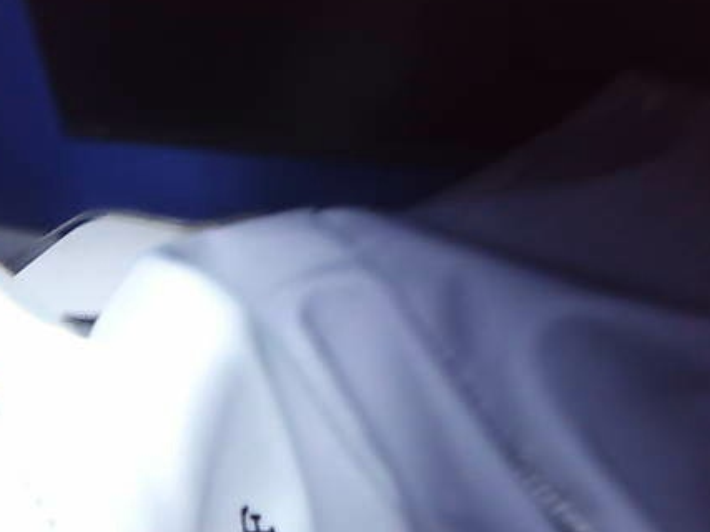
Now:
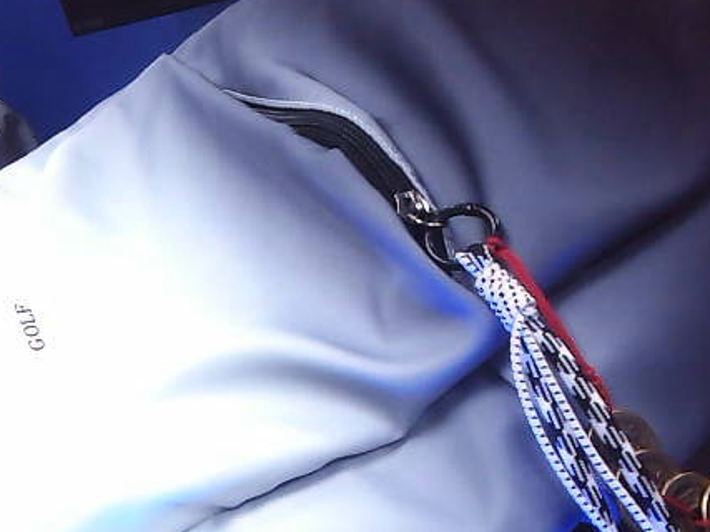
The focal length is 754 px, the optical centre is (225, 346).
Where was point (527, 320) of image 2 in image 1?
out of view
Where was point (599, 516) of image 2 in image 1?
out of view
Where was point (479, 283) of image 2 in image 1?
out of view
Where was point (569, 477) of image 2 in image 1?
out of view
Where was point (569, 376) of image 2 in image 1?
out of view
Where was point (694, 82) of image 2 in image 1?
out of view
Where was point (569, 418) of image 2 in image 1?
out of view
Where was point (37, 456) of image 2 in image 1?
out of view
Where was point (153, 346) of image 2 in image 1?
out of view
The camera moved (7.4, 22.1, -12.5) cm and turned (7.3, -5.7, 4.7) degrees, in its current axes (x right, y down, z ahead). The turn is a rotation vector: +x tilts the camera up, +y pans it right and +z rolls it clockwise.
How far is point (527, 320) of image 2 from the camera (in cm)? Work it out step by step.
In image 1: out of view, so can't triangulate
Estimated depth ≈ 22.0 cm
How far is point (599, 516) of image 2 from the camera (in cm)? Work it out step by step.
In image 1: out of view, so can't triangulate
Estimated depth ≈ 20.6 cm
